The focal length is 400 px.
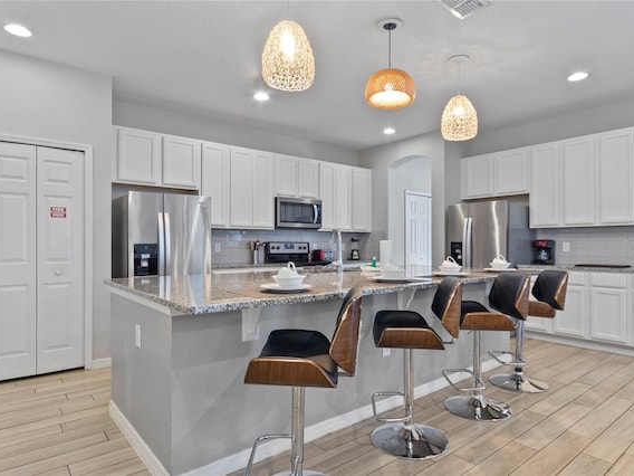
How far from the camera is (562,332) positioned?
4589mm

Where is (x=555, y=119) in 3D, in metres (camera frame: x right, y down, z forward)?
(3.08, -1.53, 5.14)

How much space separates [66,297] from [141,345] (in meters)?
2.00

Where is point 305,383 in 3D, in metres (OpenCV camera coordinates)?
(-0.04, 0.56, 1.54)

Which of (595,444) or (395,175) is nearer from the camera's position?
(595,444)

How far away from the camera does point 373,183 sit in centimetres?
674

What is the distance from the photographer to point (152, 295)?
1.84 meters

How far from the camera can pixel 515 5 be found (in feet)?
8.93

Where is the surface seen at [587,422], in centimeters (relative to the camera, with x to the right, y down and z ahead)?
(174, 119, 255)

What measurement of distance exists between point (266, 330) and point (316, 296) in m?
0.46

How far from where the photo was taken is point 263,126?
18.5 ft

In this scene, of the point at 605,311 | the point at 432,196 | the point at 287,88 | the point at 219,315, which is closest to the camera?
the point at 219,315

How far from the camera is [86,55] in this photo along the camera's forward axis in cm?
348

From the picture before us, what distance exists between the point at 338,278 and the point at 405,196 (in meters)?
4.43

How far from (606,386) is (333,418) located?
2.40m

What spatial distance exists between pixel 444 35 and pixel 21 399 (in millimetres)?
4253

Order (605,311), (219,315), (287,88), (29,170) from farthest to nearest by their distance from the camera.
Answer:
1. (605,311)
2. (29,170)
3. (287,88)
4. (219,315)

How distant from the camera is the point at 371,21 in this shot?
2.94m

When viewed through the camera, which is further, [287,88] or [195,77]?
[195,77]

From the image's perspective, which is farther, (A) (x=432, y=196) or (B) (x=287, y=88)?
(A) (x=432, y=196)

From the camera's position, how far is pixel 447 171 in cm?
568

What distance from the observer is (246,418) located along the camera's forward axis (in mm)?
2099

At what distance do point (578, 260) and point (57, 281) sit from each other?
571 centimetres
